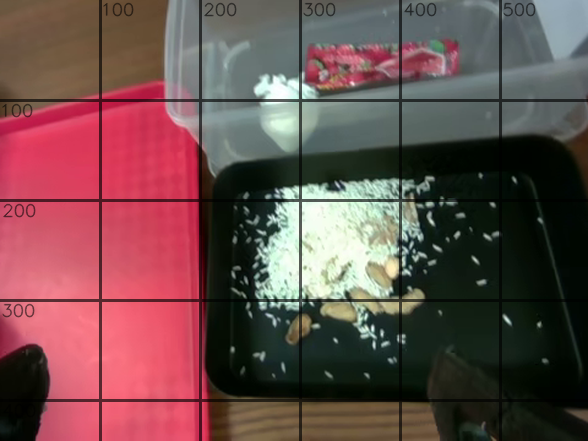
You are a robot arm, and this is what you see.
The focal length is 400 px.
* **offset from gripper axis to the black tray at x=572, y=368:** right by 22.6 cm, then down by 13.1 cm
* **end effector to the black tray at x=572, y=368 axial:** 13.1 cm
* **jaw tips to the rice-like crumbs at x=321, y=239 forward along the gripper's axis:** 22.6 cm
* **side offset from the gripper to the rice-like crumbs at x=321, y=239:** right by 6.9 cm
